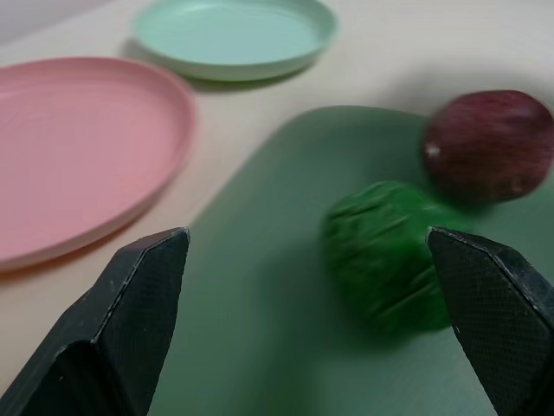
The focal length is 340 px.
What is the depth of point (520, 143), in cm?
15.9
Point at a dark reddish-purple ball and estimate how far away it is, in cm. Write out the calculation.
Location: (487, 146)
Endpoints: (485, 92), (490, 202)
Size in the image = √((490 - 485)² + (202 - 92)²) = 110 px
Real size ≈ 5.6 cm
Distance = focal length · real size / size in the image = 340 · 5.6 / 110 = 17.3 cm
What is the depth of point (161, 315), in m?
0.08
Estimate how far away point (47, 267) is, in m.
0.17
